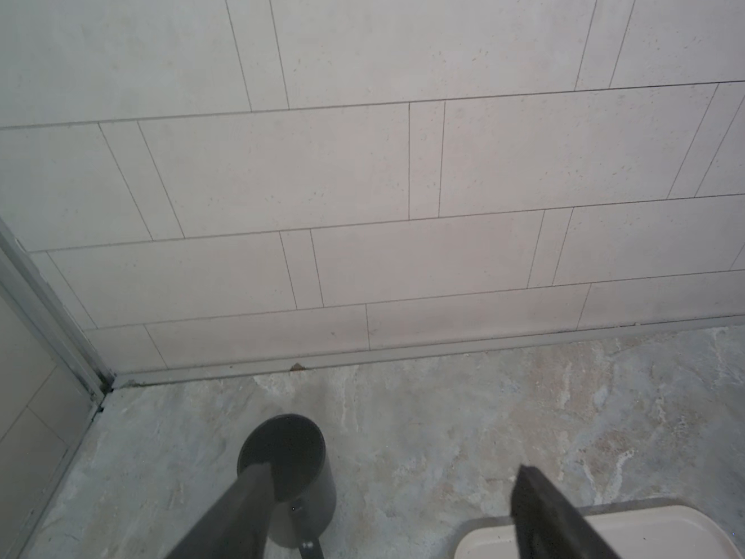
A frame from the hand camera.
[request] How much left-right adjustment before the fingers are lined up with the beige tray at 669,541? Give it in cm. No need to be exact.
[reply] right: 28
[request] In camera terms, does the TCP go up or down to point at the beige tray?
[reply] down
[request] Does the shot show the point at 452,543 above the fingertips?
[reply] no
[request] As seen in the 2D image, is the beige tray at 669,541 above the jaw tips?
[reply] no
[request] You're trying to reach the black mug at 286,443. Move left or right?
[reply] left
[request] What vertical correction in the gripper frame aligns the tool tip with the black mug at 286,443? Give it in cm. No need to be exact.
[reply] down: 24
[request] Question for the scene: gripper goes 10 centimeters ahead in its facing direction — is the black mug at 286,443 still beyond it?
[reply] yes
